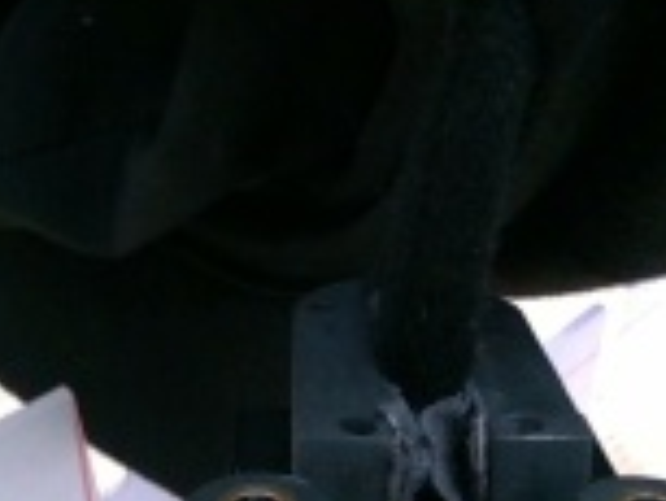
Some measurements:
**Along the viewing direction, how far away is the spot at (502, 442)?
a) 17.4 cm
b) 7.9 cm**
b

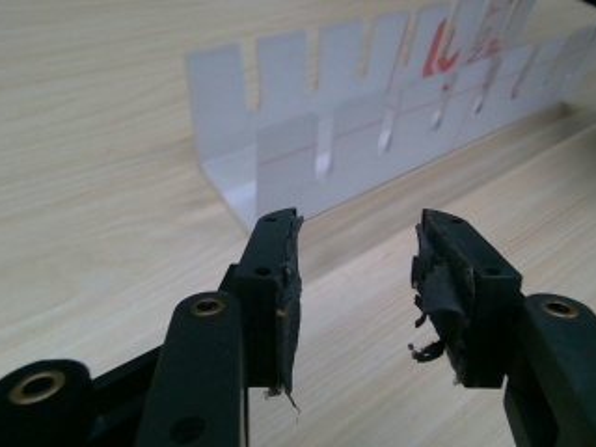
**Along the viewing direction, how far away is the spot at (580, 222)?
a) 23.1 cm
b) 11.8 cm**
a

